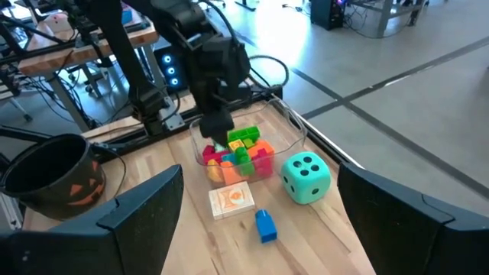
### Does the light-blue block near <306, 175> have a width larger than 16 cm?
nope

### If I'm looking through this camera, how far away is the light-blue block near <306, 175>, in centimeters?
About 51 cm from the camera.

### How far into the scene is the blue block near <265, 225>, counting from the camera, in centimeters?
It's 48 cm away.

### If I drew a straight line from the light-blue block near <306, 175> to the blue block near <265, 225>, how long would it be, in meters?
approx 0.13 m

